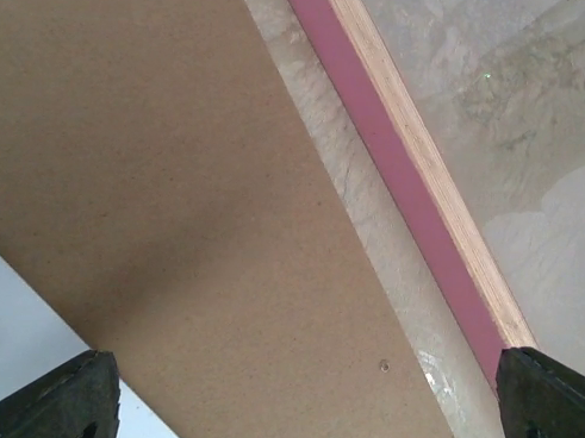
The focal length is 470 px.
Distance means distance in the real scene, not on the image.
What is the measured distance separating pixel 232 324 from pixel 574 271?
0.589ft

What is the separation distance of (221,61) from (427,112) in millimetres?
93

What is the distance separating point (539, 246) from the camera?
220 millimetres

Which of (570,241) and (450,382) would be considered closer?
(450,382)

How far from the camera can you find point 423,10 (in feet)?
0.689

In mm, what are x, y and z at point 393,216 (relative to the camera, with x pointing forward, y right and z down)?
(185, 40, -1)

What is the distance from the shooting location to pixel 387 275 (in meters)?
0.179

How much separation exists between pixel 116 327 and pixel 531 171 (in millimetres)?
200

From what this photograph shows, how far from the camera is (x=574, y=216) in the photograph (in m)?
0.235

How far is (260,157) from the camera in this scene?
0.161 metres

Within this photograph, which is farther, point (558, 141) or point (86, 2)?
point (558, 141)

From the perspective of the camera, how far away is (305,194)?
0.167 metres

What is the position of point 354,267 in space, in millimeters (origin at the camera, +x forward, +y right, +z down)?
(171, 23, 18)

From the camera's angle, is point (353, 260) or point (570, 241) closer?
point (353, 260)

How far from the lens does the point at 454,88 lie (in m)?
0.211

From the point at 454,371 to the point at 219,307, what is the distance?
0.102m

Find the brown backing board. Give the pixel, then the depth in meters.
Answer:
(134,139), 0.144 meters

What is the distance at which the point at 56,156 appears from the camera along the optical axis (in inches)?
5.25
